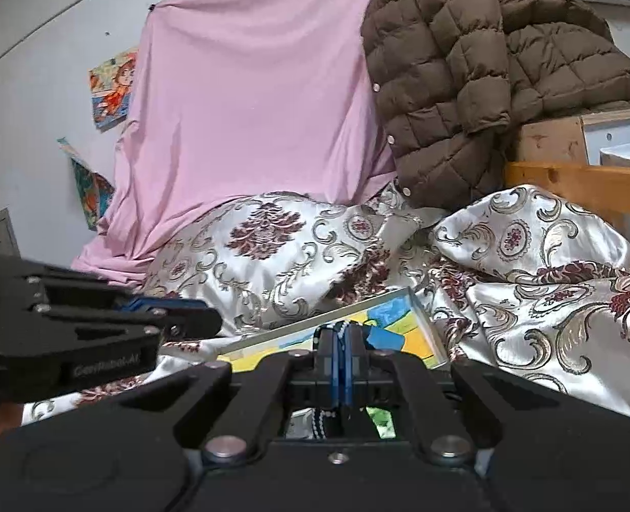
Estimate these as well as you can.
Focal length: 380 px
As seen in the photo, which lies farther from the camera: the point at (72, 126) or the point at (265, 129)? the point at (72, 126)
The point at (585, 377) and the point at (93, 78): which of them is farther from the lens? the point at (93, 78)
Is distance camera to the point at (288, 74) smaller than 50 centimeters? no
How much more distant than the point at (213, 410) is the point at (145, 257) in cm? ~81.4 centimeters
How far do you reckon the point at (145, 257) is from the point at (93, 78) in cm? ~76.5 centimeters
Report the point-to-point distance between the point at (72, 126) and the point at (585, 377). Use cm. ~154.1 centimeters
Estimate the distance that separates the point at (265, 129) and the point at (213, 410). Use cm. ~98.0 centimeters
